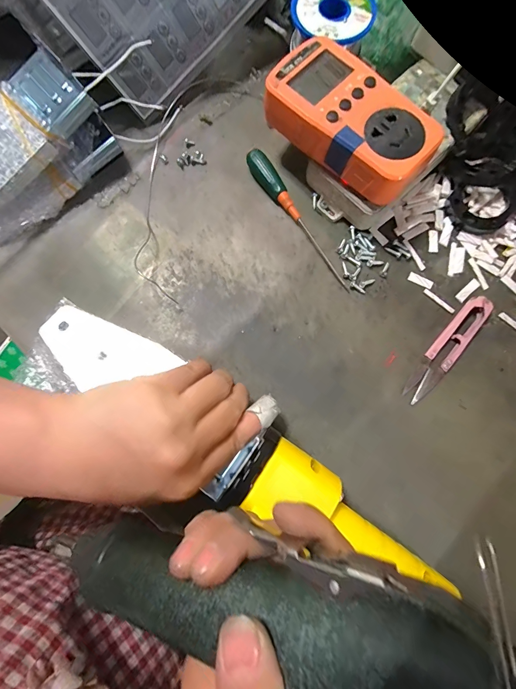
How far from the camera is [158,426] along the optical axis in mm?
172

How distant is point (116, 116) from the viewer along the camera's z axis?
11.70 inches

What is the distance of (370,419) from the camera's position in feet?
0.845

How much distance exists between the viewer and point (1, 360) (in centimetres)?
27.1

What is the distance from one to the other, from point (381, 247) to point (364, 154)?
7.9 centimetres

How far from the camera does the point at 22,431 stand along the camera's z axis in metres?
0.168

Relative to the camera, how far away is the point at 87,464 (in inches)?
6.57

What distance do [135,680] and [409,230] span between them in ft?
1.239

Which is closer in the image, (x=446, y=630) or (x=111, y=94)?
(x=446, y=630)

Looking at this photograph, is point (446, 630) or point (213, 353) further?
point (213, 353)

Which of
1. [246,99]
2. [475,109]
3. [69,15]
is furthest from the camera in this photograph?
[246,99]

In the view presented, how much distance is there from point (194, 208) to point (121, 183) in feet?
0.224

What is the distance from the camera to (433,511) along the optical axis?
24.4cm

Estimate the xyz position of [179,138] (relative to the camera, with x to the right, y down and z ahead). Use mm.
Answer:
(-72, -190, 305)

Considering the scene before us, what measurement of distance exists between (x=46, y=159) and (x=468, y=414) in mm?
384

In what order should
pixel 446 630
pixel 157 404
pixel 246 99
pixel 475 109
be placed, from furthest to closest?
pixel 246 99, pixel 475 109, pixel 157 404, pixel 446 630

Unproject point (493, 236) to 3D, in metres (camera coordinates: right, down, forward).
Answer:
(0.203, -0.093, 0.285)

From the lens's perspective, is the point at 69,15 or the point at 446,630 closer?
the point at 446,630

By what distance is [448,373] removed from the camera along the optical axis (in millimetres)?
265

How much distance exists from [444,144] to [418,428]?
229mm

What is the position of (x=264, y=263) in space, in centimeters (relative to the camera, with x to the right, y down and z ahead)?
(0.5, -6.9, 28.3)

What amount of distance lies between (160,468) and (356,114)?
0.263m

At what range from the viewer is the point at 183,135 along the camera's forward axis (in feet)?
1.005
